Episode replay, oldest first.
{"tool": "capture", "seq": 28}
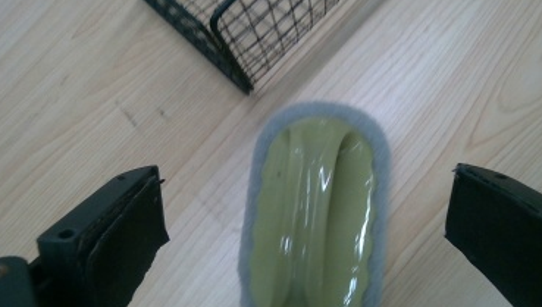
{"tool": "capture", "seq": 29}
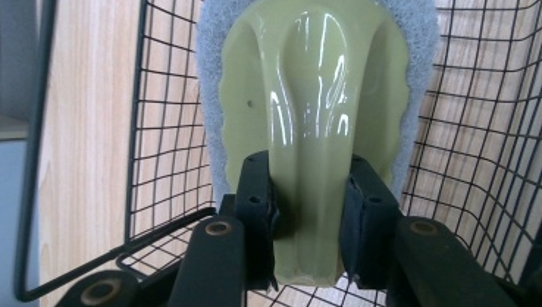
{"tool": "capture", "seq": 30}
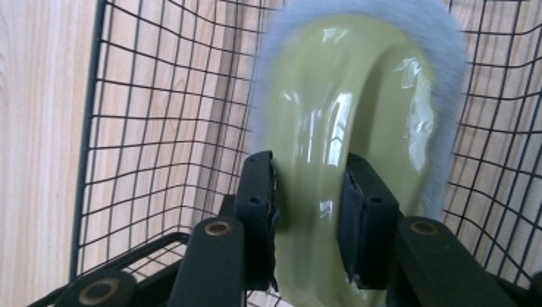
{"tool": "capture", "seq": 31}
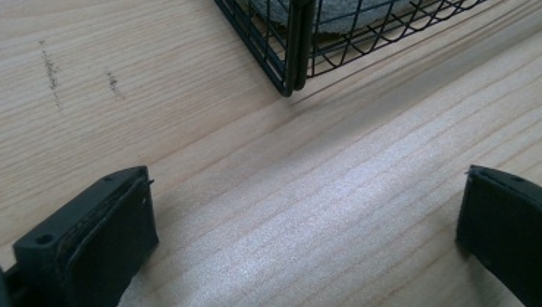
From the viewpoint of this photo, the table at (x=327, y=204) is 10.2 cm away.
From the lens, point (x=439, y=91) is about 12.3 cm away.
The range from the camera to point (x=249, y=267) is 9.3 cm.
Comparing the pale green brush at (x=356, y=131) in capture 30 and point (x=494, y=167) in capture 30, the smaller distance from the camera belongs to the pale green brush at (x=356, y=131) in capture 30.
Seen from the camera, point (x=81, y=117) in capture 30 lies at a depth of 22.5 cm.
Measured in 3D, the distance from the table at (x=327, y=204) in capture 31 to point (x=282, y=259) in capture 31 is 2.2 cm.
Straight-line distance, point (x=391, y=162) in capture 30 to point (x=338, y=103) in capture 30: 2.7 cm.
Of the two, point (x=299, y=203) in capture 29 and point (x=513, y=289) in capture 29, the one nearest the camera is point (x=513, y=289) in capture 29.
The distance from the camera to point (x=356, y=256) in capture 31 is 9.5 cm.
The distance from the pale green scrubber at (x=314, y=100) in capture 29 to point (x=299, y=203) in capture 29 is 2.9 cm.
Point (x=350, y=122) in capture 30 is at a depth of 8.9 cm.
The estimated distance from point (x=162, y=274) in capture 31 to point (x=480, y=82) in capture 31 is 13.4 cm.
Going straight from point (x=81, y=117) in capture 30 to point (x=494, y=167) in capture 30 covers 25.0 cm.
